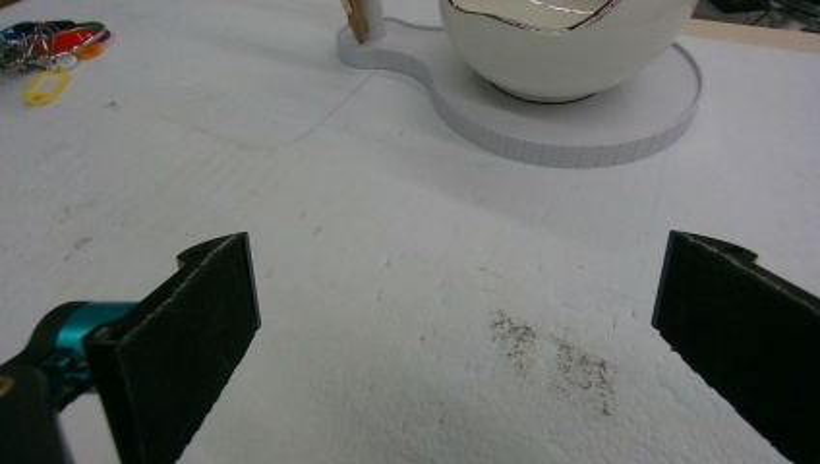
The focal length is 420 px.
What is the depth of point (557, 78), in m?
0.212
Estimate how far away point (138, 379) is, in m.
0.056
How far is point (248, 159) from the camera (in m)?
0.257
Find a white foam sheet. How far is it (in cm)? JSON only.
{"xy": [215, 134], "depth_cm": 27.8}
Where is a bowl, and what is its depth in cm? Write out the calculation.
Location: (556, 51)
Edges: (457, 51), (662, 51)
Apparent span = 662 - 457 = 205 px
True span ≈ 10.4 cm
Distance from the camera = focal length · true span / apparent span = 420 · 10.4 / 205 = 21.3 cm
